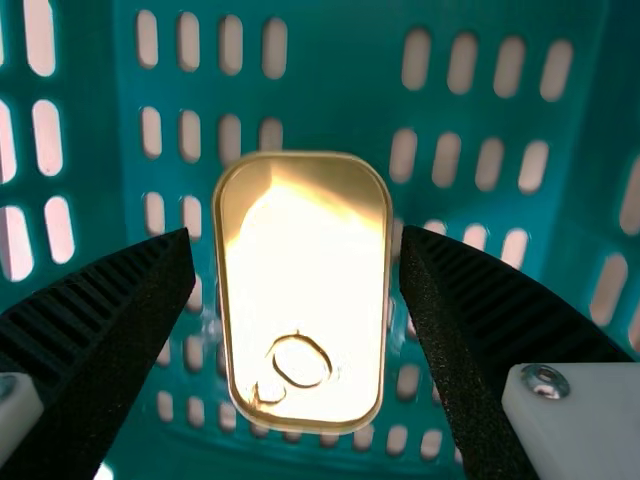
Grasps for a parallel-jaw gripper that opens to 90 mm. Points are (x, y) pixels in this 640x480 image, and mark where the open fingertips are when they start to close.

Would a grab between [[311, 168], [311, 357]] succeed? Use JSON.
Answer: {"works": false, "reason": "too_narrow"}

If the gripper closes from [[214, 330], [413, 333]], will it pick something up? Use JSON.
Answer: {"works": true}

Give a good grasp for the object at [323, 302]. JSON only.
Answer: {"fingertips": [[213, 249], [411, 291]]}

